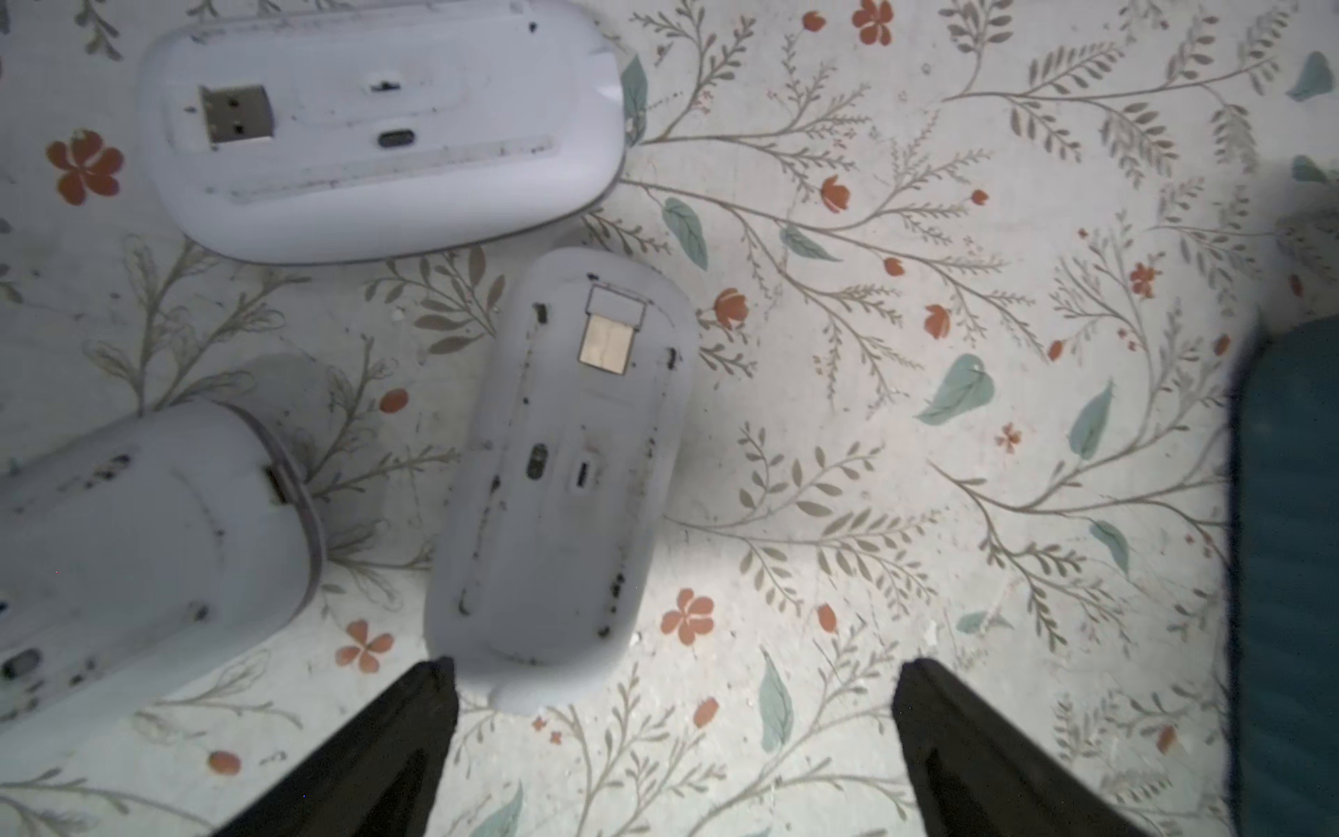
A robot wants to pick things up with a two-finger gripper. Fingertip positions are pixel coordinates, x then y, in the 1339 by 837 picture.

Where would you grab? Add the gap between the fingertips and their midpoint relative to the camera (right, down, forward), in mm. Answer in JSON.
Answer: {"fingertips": [[433, 433], [691, 498]], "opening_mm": 75, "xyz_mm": [-29, 14, 135]}

